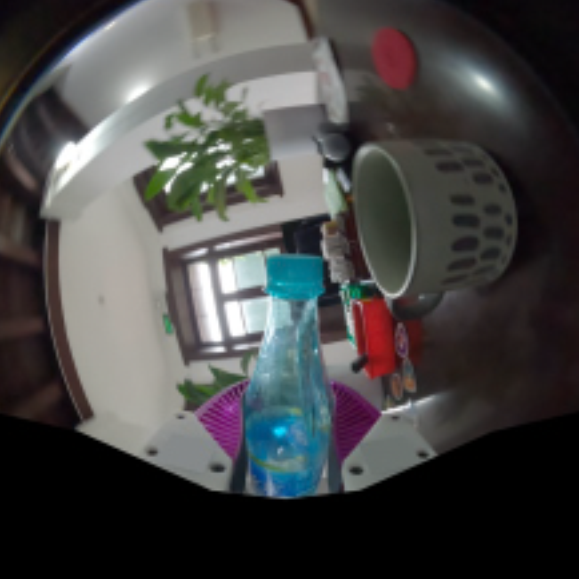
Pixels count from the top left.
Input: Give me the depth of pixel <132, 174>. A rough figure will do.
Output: 53 inches.
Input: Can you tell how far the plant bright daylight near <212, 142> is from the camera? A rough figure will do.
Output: 21 inches.
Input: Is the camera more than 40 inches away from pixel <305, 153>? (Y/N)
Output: N.
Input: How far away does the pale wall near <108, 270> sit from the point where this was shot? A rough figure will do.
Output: 96 inches.
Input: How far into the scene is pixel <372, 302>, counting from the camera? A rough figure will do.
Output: 15 inches.
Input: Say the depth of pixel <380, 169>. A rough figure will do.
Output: 5 inches.
